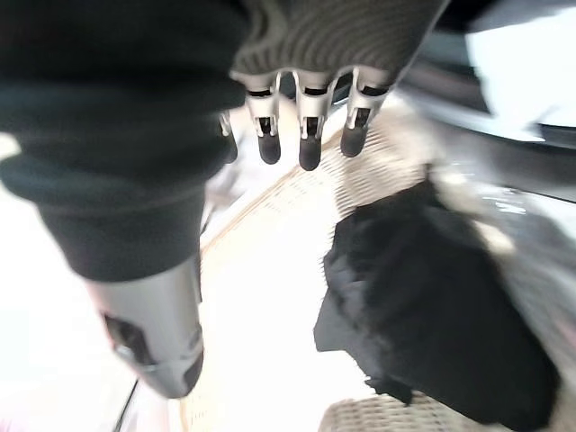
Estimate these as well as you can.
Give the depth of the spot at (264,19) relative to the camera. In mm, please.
61 mm.

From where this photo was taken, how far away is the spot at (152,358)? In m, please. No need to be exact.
That's 0.08 m.

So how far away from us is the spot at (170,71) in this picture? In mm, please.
Its depth is about 50 mm.

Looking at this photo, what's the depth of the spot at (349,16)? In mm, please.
That's 65 mm.

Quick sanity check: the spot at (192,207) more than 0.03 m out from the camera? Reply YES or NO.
YES

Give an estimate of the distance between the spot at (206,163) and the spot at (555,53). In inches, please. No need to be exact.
Roughly 10 in.

